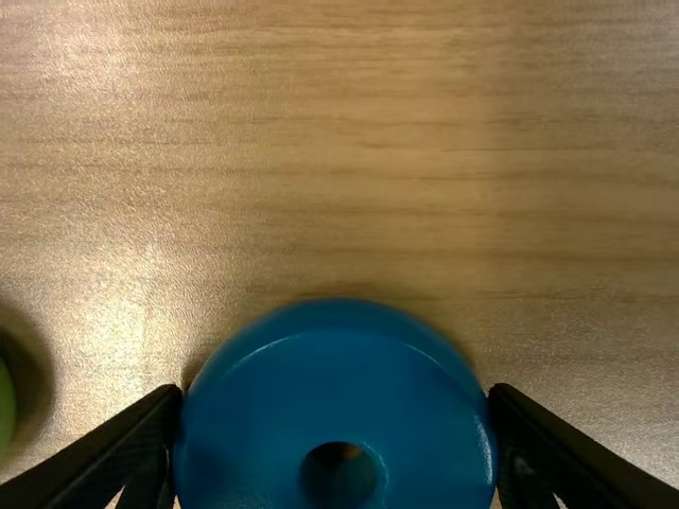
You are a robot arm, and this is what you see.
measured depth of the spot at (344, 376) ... 77 millimeters
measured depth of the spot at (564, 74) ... 92 millimeters
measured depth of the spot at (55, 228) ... 95 millimeters
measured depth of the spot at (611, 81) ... 92 millimeters
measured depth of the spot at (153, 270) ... 96 millimeters
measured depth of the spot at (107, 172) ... 93 millimeters
